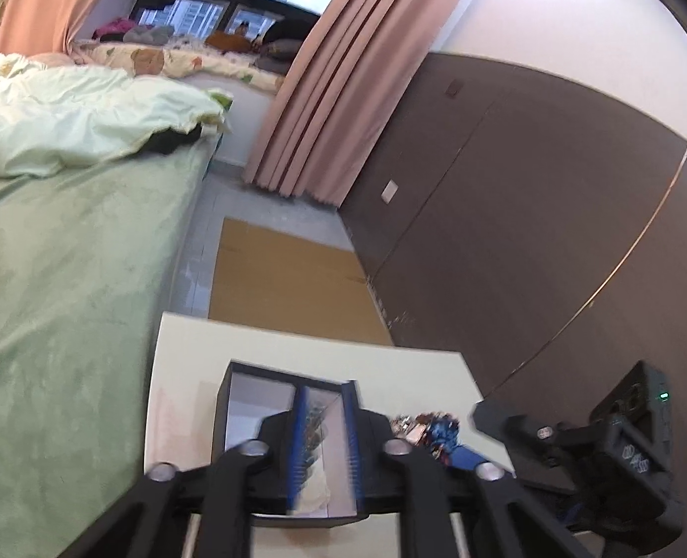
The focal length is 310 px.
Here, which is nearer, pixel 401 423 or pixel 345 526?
pixel 345 526

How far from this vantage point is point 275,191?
1.758 meters

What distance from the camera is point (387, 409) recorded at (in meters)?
0.327

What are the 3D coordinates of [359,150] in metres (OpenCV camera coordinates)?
(0.096, -0.729, 1.618)

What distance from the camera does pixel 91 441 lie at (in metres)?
0.148

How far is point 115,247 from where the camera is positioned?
307mm

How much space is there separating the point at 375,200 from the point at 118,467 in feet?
5.035

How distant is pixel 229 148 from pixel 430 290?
1.305 m

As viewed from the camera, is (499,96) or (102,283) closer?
(102,283)

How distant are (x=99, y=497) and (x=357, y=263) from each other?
145.2 cm

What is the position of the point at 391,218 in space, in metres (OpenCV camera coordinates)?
(0.223, -0.282, 1.384)

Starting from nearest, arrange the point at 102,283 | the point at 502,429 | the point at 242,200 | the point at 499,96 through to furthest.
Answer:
1. the point at 502,429
2. the point at 102,283
3. the point at 499,96
4. the point at 242,200

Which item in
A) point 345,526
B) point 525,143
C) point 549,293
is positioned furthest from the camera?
point 525,143

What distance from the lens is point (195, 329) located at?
0.283m

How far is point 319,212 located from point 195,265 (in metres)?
0.972

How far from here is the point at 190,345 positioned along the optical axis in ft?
0.873

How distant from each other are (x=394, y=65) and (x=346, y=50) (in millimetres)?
268

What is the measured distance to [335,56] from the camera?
1.202 meters

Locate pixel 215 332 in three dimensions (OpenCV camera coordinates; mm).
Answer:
(-133, 54, 294)

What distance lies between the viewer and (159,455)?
0.173 meters

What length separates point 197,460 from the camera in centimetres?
18.7

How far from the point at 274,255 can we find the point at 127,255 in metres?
0.944

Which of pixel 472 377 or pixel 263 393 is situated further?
pixel 472 377
